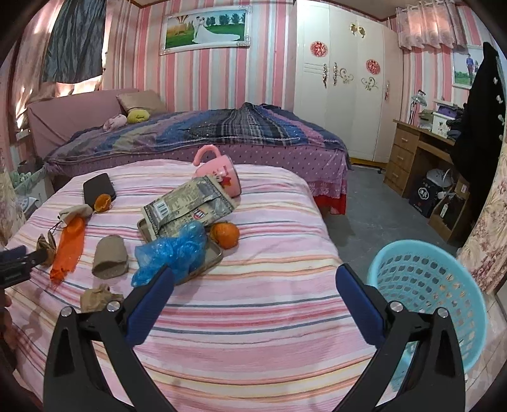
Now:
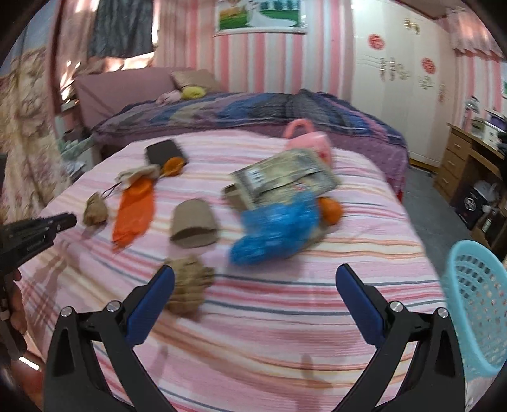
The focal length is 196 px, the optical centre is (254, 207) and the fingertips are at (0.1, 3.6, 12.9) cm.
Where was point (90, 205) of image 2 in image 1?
[40, 243]
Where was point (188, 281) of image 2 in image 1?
[96, 305]
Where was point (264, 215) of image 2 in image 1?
[152, 249]
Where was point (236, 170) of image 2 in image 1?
[148, 203]
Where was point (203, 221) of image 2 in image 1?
[115, 255]
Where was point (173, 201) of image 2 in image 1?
[99, 237]
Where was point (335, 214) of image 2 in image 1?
[230, 238]
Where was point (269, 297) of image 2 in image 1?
[162, 318]
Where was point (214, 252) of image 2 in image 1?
[125, 281]
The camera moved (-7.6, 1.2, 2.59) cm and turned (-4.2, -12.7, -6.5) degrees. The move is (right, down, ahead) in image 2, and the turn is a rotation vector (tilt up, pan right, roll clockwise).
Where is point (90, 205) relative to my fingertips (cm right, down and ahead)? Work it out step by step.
Match in image 1: (40, 243)
Lens distortion: too large to triangulate
Estimated depth ≈ 20.3 cm
Right of the camera ≈ -23.0 cm
Down from the camera ≈ -0.3 cm
Offset = (right, down, depth) - fingertips = (-23.0, -0.3, 20.3) - (0.1, 3.6, 12.9) = (-23.1, -3.9, 7.4) cm
Between the fingers? no
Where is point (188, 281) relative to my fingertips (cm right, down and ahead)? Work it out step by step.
Match in image 1: (96, 305)
Lens distortion: too large to triangulate
Estimated depth ≈ 13.0 cm
Right of the camera ≈ -4.8 cm
Down from the camera ≈ 5.3 cm
Offset = (right, down, depth) - fingertips = (-4.8, 5.3, 13.0) - (0.1, 3.6, 12.9) = (-4.9, 1.7, 0.1) cm
Between the fingers? maybe
